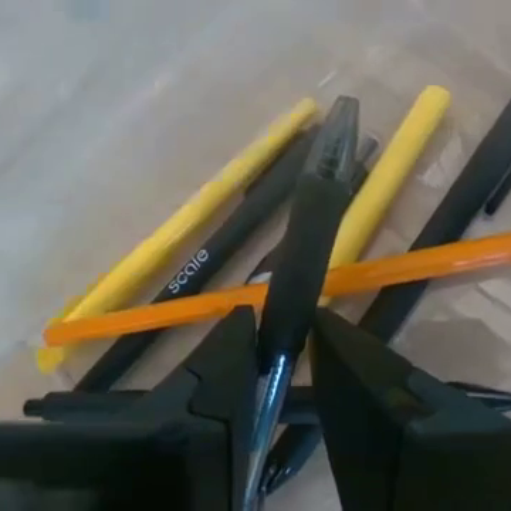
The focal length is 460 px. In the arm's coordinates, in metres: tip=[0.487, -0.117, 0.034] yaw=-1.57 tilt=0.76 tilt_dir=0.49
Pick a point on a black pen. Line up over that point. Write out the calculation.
Black pen: pixel (291, 270)
Going straight down, the gripper lands at: (290, 335)
Offset right in the picture: about 0.005 m
Offset up in the picture: about 0.012 m
Picture right, in the arm's axes = (cos(yaw), sin(yaw)) = (cos(-1.57), sin(-1.57)) = (0.001, -1.000)
Picture up, in the arm's axes = (-sin(yaw), cos(yaw)) = (1.000, 0.001)
Move = offset right * picture right + offset up * picture up = 0.005 * (0.001, -1.000) + 0.012 * (1.000, 0.001) = (0.012, -0.005) m
New position = tip + move = (0.487, -0.117) + (0.012, -0.005) = (0.499, -0.122) m
Distance to move = sqrt(0.012^2 + (-0.005)^2) = 0.013 m
Lined up already (within 0.02 m)? 0.013 < 0.02, so yes
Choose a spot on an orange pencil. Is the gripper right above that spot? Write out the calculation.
Orange pencil: pixel (459, 253)
Going straight down, the gripper lands at: (290, 335)
Offset right in the picture: about 0.040 m
Offset up in the picture: about 0.022 m
Picture right, in the arm's axes = (cos(yaw), sin(yaw)) = (cos(-1.57), sin(-1.57)) = (0.001, -1.000)
Picture up, in the arm's axes = (-sin(yaw), cos(yaw)) = (1.000, 0.001)
Move = offset right * picture right + offset up * picture up = 0.040 * (0.001, -1.000) + 0.022 * (1.000, 0.001) = (0.022, -0.040) m
New position = tip + move = (0.487, -0.117) + (0.022, -0.040) = (0.509, -0.157) m
Distance to move = sqrt(0.022^2 + (-0.040)^2) = 0.046 m
Lined up (within 0.02 m)? 0.046 >= 0.02, so no
